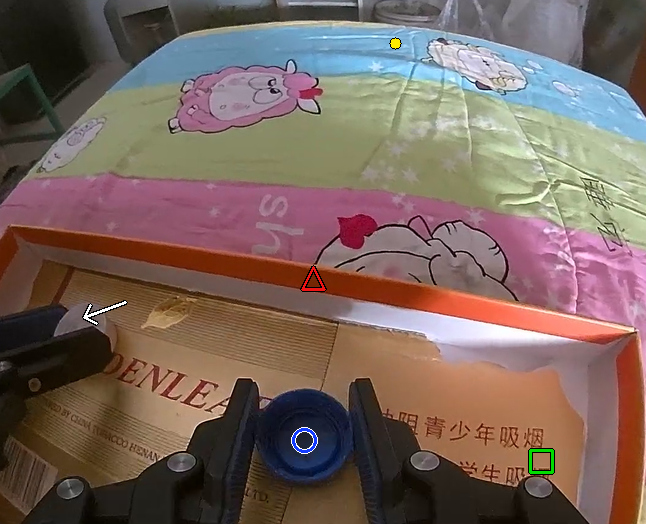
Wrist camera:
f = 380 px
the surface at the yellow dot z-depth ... 30.3 cm.
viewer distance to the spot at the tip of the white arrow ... 13.8 cm.
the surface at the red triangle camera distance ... 12.8 cm.
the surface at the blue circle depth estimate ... 11.3 cm.
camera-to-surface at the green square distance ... 10.3 cm.
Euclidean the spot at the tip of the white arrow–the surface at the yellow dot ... 32.7 cm.
